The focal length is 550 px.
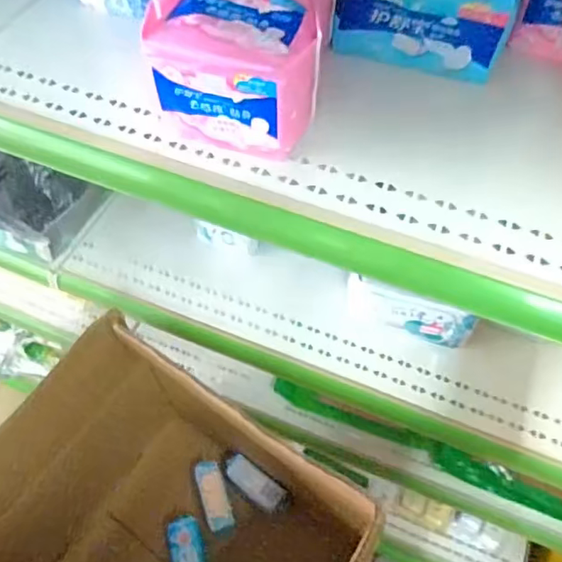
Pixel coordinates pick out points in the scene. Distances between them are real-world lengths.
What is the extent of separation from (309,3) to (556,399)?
21.25 inches

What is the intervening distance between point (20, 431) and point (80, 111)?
1.280ft

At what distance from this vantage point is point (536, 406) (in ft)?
2.176

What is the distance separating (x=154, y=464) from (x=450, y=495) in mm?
530

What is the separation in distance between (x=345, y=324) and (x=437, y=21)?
0.386 meters

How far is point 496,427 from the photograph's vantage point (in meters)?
0.654

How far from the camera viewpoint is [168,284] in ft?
2.489

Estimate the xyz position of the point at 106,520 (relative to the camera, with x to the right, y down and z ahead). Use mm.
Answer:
(-303, 416, 984)

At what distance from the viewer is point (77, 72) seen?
0.510 m

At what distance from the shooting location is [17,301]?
1154 mm

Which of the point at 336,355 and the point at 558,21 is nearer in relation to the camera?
the point at 558,21

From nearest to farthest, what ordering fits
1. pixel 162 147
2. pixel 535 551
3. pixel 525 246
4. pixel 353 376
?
pixel 525 246 < pixel 162 147 < pixel 353 376 < pixel 535 551

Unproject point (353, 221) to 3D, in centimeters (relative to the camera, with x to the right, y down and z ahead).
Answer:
(5.6, -4.6, 42.2)

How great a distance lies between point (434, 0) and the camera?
0.447 m

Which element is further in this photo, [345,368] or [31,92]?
[345,368]

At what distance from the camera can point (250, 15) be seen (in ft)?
1.322

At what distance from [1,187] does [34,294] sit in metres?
0.468

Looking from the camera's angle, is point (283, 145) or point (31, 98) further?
point (31, 98)

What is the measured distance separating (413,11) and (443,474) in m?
0.741

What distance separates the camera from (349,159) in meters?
0.451

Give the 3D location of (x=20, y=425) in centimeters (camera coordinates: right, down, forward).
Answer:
(-30.1, 16.7, 65.3)

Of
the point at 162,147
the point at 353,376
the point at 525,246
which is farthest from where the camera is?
the point at 353,376

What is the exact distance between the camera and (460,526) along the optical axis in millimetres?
1196
